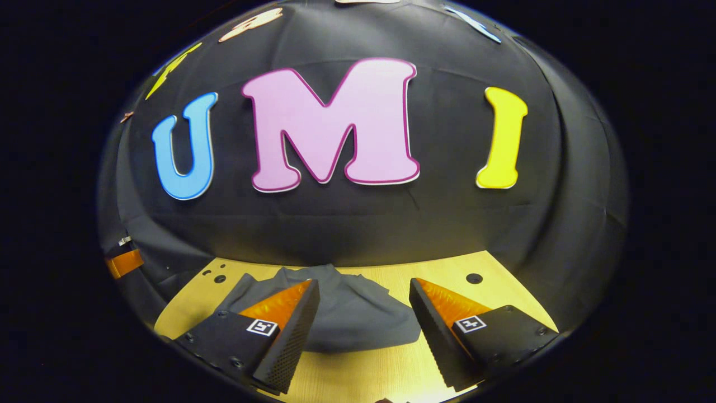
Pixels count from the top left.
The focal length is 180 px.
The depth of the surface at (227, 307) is 13 in.
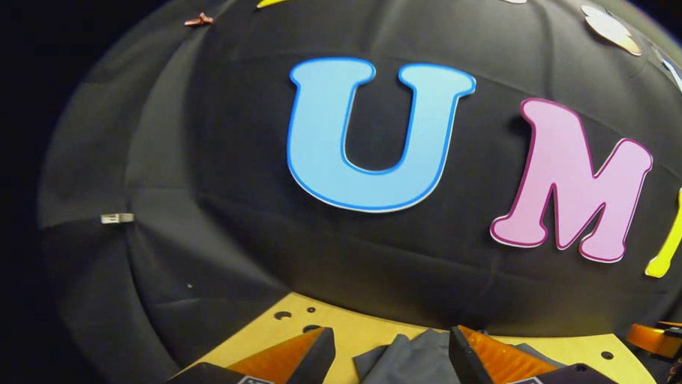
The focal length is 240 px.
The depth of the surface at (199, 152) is 23 in.
